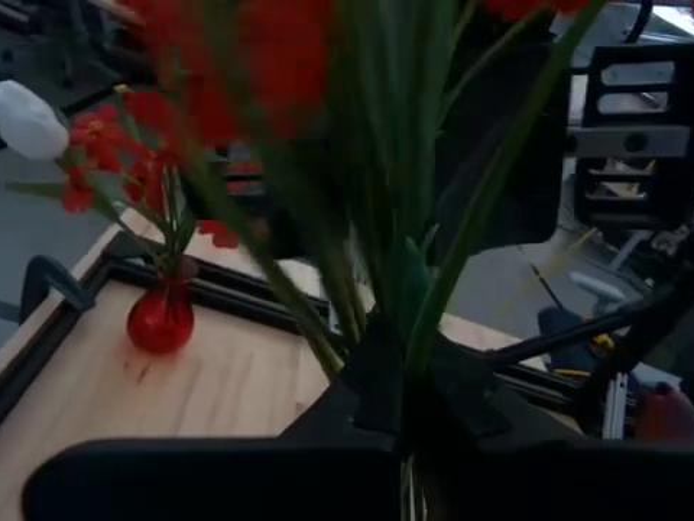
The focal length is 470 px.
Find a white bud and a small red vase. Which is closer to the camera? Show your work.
White bud: at (32, 119), depth ≈ 27.3 cm
Small red vase: at (164, 314), depth ≈ 49.6 cm
Depths: 27.3 < 49.6
Closer: white bud
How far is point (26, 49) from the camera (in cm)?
334.4
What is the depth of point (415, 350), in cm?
8.8
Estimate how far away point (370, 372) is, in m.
0.077
